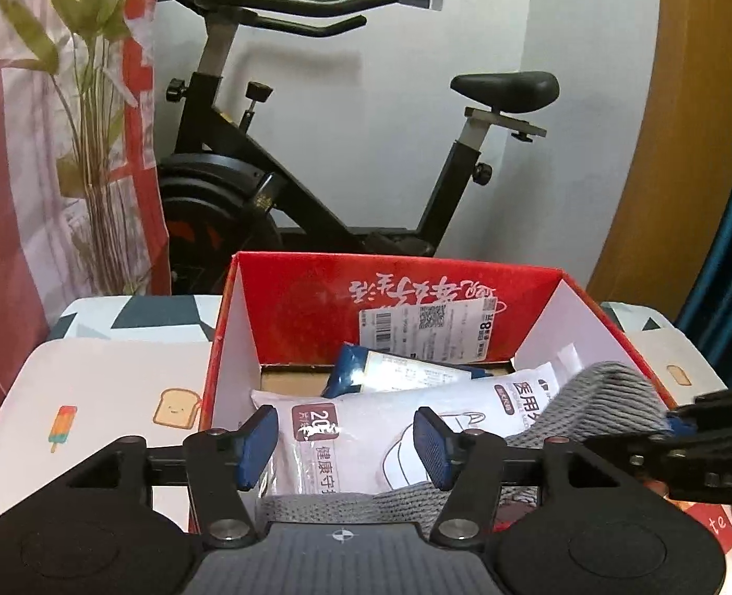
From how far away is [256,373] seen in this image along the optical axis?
1.028 feet

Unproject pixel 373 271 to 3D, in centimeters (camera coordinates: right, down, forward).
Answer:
(0.6, -2.1, 31.1)

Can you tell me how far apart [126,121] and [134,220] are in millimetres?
169

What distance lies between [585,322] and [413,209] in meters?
0.899

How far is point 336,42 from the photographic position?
0.875 metres

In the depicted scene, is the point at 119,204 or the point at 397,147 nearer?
the point at 119,204

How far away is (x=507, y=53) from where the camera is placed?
92.6 centimetres

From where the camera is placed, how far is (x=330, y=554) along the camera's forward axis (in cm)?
5.2

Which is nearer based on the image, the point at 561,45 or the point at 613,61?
the point at 613,61

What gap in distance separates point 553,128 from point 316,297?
2.822 feet

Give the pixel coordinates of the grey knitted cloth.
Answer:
(607, 403)

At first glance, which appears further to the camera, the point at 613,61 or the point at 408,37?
the point at 408,37

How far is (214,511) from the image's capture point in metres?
0.061

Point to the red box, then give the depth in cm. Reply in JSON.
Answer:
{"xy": [298, 309], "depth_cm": 31.7}

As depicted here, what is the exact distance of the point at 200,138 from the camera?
71.3cm

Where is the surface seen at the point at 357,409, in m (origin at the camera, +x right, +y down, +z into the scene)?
(-0.005, 0.078, 0.266)

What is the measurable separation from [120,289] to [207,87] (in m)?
0.437

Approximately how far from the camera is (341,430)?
0.824 feet

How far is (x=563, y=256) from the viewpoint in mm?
836
